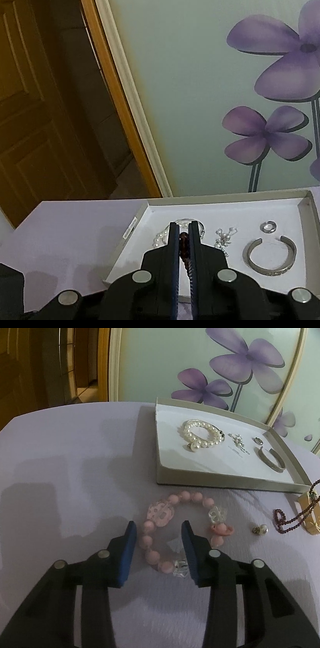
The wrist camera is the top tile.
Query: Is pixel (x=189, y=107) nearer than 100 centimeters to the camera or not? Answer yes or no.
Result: Yes
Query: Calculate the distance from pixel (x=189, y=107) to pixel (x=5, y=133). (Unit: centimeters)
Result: 117.1 centimeters
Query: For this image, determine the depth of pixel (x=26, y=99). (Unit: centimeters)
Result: 138.8 centimeters
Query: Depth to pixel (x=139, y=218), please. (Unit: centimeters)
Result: 41.7 centimeters
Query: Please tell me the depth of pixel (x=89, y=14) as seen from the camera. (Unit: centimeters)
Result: 62.4 centimeters
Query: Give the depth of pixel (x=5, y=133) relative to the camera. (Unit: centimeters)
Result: 123.8 centimeters
